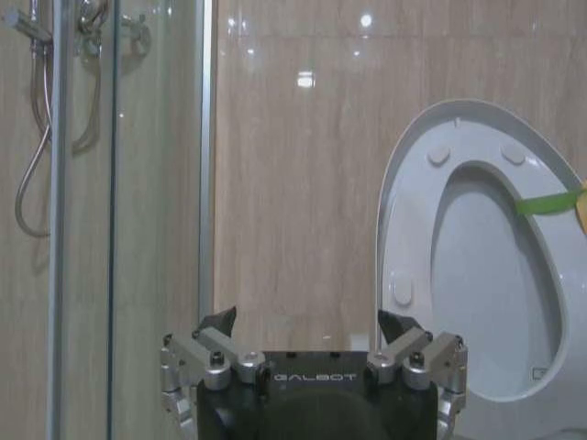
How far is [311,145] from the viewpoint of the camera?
0.808 metres

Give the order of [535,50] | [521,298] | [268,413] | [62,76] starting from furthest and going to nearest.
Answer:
[535,50] > [521,298] > [62,76] > [268,413]

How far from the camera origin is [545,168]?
0.501m

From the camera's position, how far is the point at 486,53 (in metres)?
0.767

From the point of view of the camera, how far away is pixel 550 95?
0.756 m

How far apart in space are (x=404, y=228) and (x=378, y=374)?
0.408 m

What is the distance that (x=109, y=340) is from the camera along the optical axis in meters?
0.471

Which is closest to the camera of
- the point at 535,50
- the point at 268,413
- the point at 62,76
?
the point at 268,413

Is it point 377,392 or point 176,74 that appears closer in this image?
point 377,392

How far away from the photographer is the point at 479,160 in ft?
1.706

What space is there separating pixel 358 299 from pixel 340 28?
0.545m

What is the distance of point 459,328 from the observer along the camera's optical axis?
0.522 meters

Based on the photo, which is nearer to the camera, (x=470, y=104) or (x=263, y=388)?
(x=263, y=388)

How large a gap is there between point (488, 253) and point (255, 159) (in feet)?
1.853

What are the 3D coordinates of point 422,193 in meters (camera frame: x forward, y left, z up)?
(0.517, -0.220, 0.042)

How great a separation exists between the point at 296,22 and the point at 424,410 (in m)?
0.836

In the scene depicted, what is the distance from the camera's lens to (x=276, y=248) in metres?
0.811

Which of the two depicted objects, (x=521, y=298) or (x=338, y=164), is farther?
(x=338, y=164)

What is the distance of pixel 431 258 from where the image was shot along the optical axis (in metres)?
0.534

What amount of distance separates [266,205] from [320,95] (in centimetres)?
26.6

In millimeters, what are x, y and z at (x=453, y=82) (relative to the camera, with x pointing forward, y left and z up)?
(776, -412, 280)

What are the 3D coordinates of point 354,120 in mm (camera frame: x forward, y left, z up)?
(798, -158, 211)

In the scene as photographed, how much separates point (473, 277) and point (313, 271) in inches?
15.17
